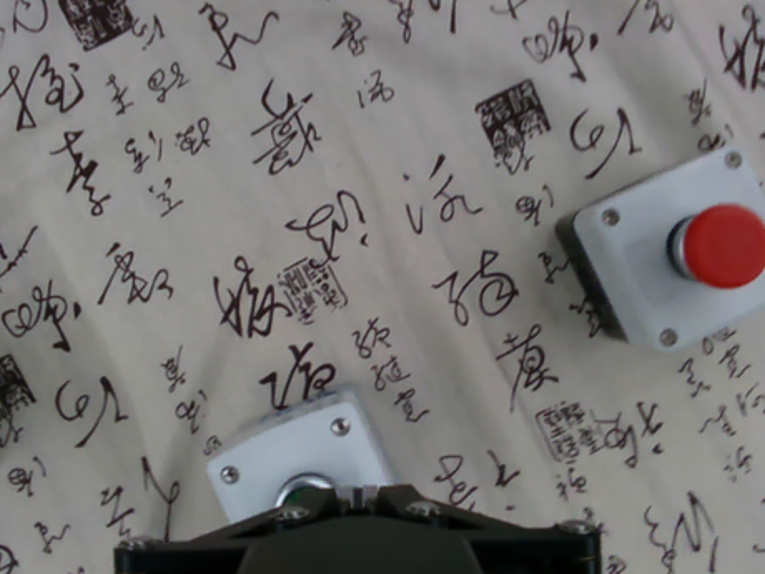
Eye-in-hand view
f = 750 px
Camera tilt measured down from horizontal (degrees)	88 deg
